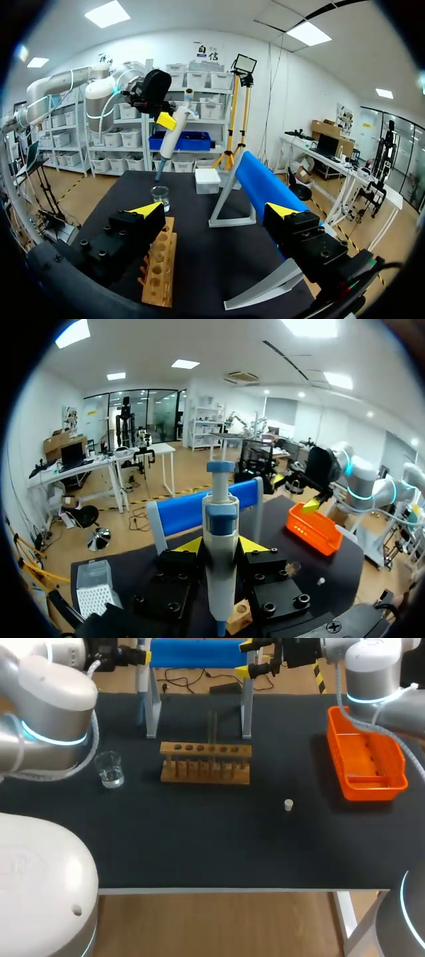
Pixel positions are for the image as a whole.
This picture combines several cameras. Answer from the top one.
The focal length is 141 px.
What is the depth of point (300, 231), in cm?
7.1
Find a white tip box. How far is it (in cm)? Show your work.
Position in the image: (207, 180)
Edges: (195, 181), (220, 181)
Apparent size = 220 - 195 = 25 px
Physical size: about 10.8 cm
Depth = focal length * physical size / apparent size = 141 * 10.8 / 25 = 60.9 cm
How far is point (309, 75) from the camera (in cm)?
230.0
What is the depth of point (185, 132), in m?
2.281
